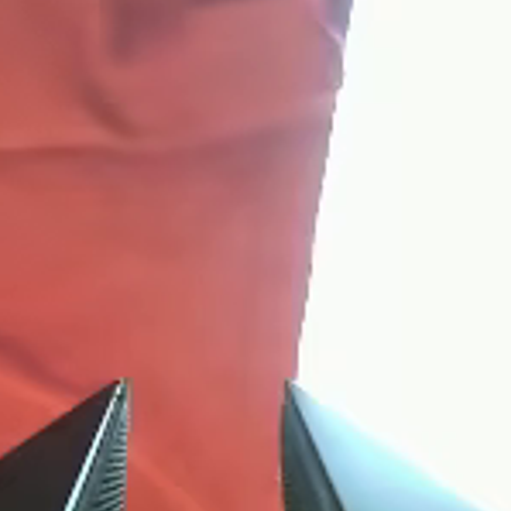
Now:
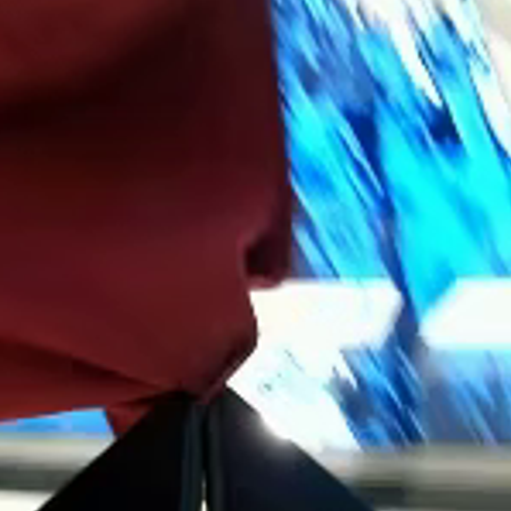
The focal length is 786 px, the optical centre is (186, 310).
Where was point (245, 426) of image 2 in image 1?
on the gripper
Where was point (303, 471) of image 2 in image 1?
on the gripper
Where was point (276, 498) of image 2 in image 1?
on the gripper
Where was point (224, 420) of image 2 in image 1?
on the gripper
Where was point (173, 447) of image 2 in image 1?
on the gripper
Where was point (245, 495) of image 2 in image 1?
on the gripper
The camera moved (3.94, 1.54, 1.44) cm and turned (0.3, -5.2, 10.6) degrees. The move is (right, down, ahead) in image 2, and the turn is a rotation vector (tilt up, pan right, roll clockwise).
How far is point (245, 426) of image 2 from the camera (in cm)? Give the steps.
In image 1: it moves with the camera, so can't triangulate
Depth by eye ~ 14.0 cm
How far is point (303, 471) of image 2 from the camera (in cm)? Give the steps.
In image 1: it moves with the camera, so can't triangulate
Depth by eye ~ 12.2 cm
